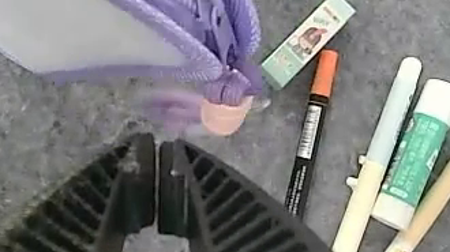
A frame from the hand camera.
Would a person facing the camera need to reach to their right to get the cream pen @ (428,219)?

No

If you slide a card upward over the picture from the bottom, which of the white pen @ (379,158) or the cream pen @ (428,219) disappears later?

The white pen

If someone looks at this photo as it is, which side, left or right, should they search for the white pen @ (379,158)?

Right

